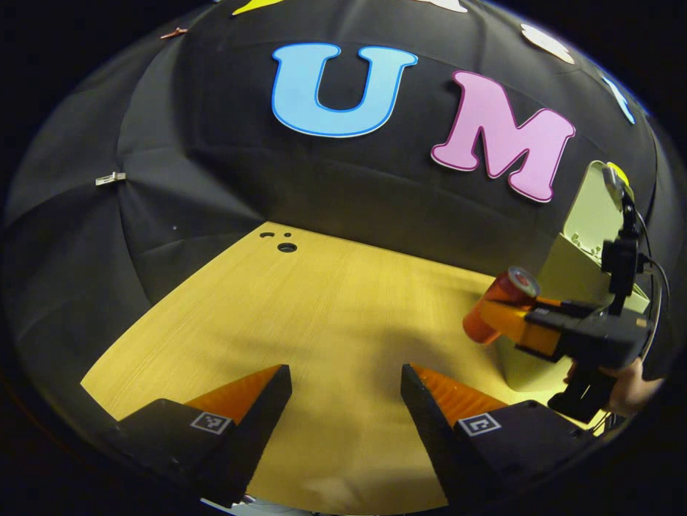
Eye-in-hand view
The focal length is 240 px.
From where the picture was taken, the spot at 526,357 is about 289 mm away.
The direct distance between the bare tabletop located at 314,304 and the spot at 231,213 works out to 433 mm.
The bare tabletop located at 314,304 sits 455 mm from the camera.
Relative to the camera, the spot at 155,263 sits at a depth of 555 mm.
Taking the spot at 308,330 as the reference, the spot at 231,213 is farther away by 263 mm.
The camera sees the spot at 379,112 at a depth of 423 mm.
